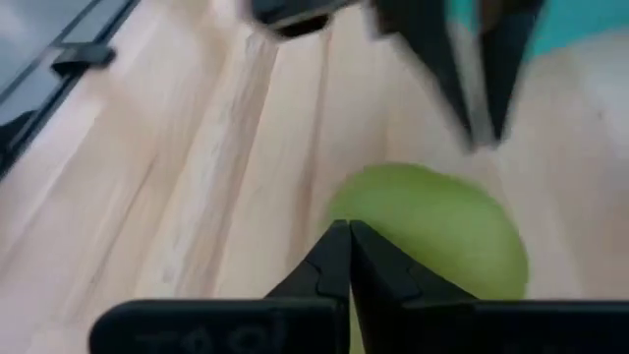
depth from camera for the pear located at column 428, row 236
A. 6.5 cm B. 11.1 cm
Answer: B. 11.1 cm
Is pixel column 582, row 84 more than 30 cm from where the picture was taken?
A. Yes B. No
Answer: B. No
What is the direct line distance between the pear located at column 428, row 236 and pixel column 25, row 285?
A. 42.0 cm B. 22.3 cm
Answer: B. 22.3 cm
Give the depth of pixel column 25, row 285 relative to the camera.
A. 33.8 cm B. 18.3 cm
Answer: B. 18.3 cm
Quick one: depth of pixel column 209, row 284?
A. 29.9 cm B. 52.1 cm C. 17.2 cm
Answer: C. 17.2 cm
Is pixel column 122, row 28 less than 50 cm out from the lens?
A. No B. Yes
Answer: B. Yes
